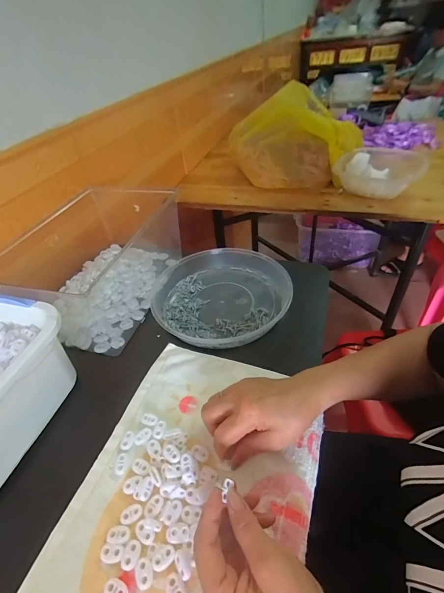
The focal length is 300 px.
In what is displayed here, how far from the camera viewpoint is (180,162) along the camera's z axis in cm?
104.9

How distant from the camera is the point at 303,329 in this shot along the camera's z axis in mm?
519

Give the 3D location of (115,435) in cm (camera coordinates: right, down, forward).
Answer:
(-13.3, 17.4, 38.0)

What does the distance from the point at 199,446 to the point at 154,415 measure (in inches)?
2.82

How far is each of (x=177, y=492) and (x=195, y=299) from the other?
12.07 inches

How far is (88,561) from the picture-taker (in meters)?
0.29

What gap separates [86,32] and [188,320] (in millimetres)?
1004

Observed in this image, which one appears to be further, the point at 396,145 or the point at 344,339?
the point at 396,145

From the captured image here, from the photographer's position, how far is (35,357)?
358 millimetres

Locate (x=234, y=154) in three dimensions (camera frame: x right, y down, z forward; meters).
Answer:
(0.039, -0.462, 0.994)

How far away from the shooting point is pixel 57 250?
638mm

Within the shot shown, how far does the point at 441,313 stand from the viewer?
1.22 meters

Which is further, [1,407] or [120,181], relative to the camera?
[120,181]

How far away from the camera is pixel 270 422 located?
1.001ft

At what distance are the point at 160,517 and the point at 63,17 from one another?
4.401ft

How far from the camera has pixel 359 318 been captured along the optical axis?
1.56 metres

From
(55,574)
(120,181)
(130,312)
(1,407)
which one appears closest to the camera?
(55,574)

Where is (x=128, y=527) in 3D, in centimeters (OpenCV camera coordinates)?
(-9.2, 22.7, 30.1)

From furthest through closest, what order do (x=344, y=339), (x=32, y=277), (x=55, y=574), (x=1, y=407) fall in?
1. (x=344, y=339)
2. (x=32, y=277)
3. (x=1, y=407)
4. (x=55, y=574)

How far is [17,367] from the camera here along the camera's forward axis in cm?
34.4

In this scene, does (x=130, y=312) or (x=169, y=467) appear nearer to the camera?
(x=169, y=467)

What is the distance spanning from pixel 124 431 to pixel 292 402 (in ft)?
0.70

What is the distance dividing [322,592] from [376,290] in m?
1.77
